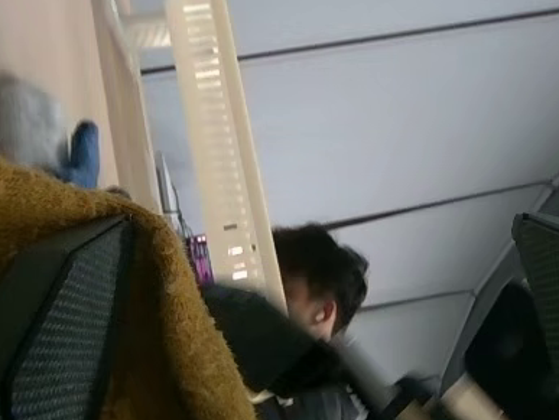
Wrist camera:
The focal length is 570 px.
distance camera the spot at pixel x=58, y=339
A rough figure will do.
0.07 m
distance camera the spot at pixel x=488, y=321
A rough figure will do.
0.18 m
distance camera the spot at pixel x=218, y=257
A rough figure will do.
0.46 m
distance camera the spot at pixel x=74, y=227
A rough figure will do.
0.09 m
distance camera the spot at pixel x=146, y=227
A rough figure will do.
0.11 m
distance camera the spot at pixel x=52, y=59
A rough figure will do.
0.28 m
